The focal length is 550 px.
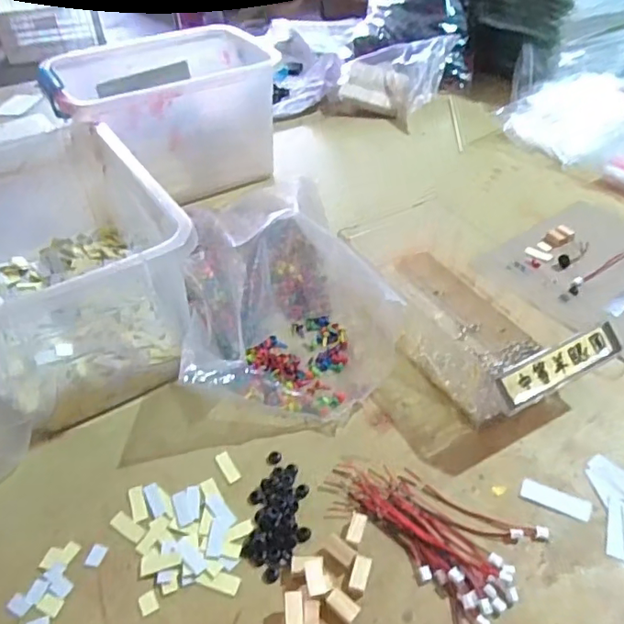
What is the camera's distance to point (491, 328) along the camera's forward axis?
0.530m

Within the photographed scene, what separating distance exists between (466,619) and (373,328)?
25.8cm

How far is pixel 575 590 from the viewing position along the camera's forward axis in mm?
353

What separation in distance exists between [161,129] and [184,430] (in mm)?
378

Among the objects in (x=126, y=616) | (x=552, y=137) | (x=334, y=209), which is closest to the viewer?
(x=126, y=616)

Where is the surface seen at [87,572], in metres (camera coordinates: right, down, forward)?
(-0.152, 0.176, 0.374)

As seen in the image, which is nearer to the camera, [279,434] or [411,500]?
[411,500]

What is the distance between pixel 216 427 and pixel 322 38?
989 millimetres

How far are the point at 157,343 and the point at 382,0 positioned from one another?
856 mm

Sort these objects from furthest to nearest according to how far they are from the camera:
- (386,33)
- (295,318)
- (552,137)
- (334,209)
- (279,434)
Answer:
(386,33) > (552,137) > (334,209) > (295,318) > (279,434)

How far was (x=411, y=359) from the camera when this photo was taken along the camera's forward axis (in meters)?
0.499

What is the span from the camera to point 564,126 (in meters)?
0.796

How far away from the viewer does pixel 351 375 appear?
491mm

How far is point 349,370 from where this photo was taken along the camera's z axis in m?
0.496

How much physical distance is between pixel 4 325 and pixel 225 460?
22.1 cm

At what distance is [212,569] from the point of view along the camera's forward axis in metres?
0.369

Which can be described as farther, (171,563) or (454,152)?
(454,152)

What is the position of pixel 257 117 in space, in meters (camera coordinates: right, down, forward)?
(-0.071, -0.252, 0.715)

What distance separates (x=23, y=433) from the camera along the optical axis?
1.438 feet

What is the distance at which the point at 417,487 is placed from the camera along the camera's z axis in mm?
409

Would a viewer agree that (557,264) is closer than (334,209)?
Yes

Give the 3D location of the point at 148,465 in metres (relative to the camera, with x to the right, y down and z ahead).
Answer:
(-0.129, 0.121, 0.436)

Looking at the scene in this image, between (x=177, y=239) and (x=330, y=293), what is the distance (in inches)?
7.76
